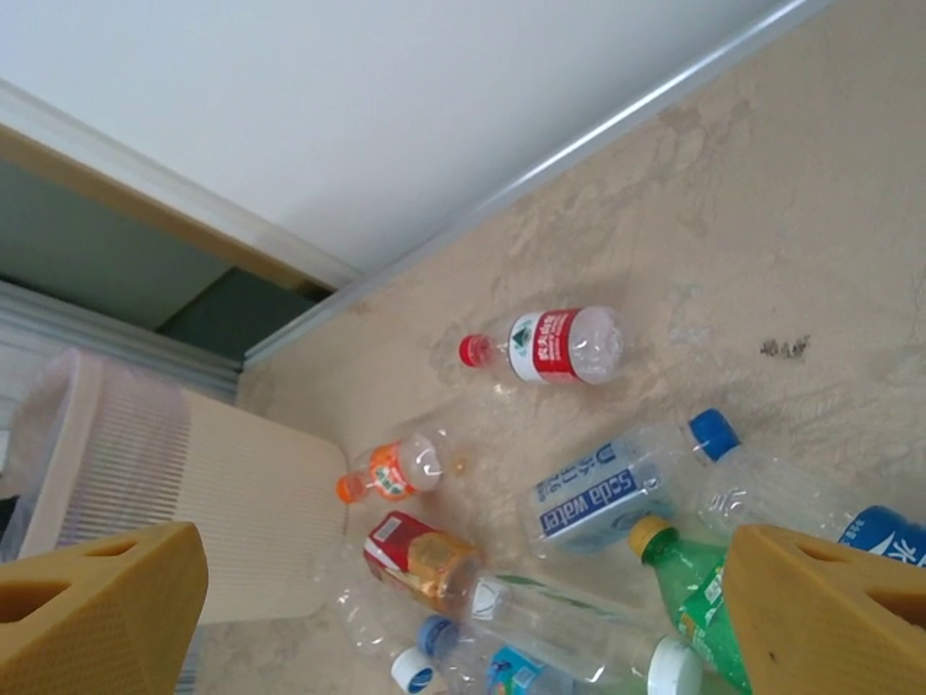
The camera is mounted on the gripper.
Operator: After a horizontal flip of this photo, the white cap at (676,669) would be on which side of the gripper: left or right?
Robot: left
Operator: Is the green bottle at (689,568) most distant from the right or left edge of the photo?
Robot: left
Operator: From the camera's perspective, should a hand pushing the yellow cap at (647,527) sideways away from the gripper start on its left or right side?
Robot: left
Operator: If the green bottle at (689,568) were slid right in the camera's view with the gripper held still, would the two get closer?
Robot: no
